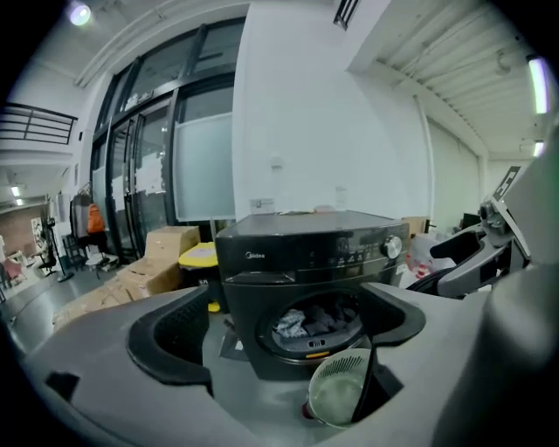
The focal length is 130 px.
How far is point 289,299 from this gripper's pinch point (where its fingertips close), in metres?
0.261

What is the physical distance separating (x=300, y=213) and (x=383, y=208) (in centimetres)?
107.1

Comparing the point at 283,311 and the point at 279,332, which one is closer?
the point at 283,311

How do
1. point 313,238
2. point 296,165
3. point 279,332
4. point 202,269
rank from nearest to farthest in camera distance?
point 313,238 < point 279,332 < point 202,269 < point 296,165

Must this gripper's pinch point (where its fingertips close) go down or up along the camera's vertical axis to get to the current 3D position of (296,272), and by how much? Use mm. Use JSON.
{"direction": "down", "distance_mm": 67}

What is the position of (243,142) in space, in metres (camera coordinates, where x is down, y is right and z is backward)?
(-0.664, -0.326, -0.966)

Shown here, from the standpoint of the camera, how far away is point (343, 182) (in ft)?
3.553

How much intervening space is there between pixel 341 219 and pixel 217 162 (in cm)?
139.8

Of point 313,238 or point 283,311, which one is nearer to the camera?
point 313,238

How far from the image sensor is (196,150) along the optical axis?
124.9cm

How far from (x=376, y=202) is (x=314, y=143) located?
2.655ft

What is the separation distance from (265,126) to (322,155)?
1.797ft

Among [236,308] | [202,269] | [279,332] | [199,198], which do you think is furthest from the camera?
[199,198]

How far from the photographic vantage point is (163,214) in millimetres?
1336

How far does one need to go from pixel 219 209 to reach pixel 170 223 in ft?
2.231

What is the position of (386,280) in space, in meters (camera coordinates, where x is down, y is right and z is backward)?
(0.185, 0.331, -0.340)

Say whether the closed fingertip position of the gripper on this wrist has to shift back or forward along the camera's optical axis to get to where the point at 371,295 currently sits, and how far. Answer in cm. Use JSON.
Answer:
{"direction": "back", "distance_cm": 3.0}

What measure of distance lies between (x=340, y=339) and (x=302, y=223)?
1.742ft

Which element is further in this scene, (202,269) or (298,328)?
(202,269)

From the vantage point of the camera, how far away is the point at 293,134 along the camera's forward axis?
98.2cm

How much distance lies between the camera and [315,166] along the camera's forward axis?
1.046 metres

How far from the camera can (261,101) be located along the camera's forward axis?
0.904m

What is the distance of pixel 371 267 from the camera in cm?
31.8

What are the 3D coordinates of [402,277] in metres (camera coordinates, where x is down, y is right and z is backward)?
(0.194, 0.426, -0.358)

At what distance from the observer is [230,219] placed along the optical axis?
1430 millimetres

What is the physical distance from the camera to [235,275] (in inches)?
12.32

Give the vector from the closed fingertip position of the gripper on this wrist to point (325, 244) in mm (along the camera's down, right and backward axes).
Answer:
(-3, 91, -189)
